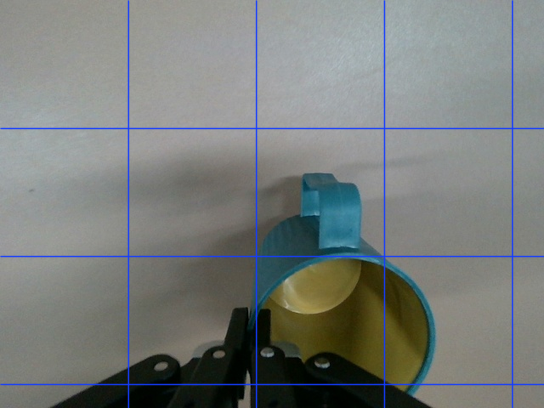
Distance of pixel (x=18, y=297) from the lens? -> Roughly 0.265 metres.
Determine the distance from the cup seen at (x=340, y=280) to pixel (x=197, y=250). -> Roughly 0.108 metres.
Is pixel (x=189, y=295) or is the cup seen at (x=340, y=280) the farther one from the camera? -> Pixel (x=189, y=295).
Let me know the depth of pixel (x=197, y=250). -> Roughly 0.249 metres.
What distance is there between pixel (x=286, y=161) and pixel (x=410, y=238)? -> Roughly 0.107 metres.
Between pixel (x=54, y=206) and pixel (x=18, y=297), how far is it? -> Roughly 0.089 metres.
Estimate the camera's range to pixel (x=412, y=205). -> Roughly 0.234 metres.
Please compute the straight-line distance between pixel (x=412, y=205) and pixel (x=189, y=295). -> Roughly 0.182 metres.
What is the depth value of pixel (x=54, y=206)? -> Roughly 0.243 metres.
